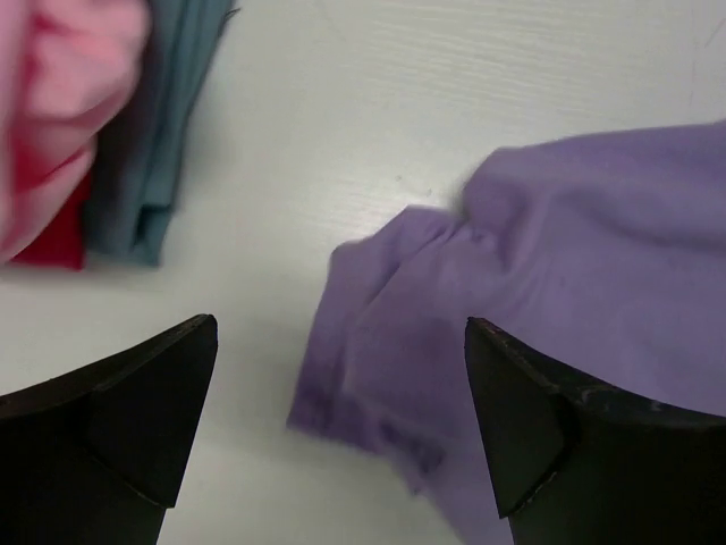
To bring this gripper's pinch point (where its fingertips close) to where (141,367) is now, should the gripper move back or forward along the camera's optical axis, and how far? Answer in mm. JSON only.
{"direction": "back", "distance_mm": 50}

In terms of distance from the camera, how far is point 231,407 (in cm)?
26.5

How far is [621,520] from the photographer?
0.065 m

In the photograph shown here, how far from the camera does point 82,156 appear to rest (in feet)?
0.612

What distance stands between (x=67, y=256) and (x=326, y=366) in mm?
153

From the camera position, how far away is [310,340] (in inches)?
10.23

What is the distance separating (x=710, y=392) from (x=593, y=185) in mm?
132

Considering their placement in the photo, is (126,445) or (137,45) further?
(137,45)

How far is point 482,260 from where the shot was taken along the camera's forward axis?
0.221 metres

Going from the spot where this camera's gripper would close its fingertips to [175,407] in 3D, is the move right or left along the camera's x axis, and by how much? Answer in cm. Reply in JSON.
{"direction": "left", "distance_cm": 4.2}

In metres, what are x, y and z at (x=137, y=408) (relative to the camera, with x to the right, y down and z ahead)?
(-0.048, 0.029, 0.099)

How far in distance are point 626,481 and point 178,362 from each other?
0.104 m

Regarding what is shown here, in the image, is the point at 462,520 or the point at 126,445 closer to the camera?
the point at 126,445

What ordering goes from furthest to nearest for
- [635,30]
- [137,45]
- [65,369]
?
[65,369]
[635,30]
[137,45]

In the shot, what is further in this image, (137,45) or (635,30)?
(635,30)

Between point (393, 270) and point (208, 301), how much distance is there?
11.4 cm

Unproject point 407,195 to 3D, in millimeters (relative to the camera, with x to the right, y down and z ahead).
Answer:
(31, -46, 255)

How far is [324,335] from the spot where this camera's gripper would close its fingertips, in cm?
11.1

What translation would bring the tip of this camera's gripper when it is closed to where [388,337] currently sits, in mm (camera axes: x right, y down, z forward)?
(22, 13, 68)

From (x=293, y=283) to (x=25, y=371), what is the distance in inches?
7.15

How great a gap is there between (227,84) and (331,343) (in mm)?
167

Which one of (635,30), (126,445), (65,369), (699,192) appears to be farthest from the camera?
(65,369)

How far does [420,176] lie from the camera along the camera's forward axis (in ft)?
0.835

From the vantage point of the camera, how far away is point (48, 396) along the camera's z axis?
81mm

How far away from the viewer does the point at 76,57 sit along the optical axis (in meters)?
0.166

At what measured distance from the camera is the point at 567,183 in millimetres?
218

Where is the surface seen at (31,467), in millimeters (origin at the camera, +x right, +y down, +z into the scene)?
(-49, 29, 67)
